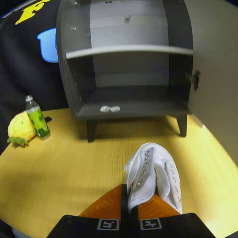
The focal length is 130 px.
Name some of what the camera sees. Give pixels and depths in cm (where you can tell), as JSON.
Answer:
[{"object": "open shoe cabinet", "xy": [126, 58], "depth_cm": 53.3}, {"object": "white shoe", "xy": [154, 172]}]

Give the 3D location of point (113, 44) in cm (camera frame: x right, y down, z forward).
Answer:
(-3.4, -38.9, 49.9)

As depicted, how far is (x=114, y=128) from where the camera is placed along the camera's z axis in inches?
19.54

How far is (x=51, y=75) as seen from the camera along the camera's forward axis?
0.66 m

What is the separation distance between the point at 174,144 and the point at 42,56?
0.84 metres

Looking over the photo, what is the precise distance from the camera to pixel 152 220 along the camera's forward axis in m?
0.05

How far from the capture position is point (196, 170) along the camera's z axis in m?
0.28

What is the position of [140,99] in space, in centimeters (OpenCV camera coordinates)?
(7.3, -7.9, 44.0)

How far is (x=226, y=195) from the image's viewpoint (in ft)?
0.60

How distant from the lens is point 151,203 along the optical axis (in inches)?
3.26

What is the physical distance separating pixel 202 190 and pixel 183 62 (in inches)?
17.23

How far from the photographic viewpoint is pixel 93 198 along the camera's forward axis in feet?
0.82

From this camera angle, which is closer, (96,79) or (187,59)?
(187,59)

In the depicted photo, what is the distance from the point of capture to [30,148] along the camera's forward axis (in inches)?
17.12

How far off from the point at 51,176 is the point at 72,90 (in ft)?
0.96

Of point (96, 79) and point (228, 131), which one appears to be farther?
point (96, 79)

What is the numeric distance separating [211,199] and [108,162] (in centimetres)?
30.7

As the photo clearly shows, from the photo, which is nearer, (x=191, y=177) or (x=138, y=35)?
(x=191, y=177)
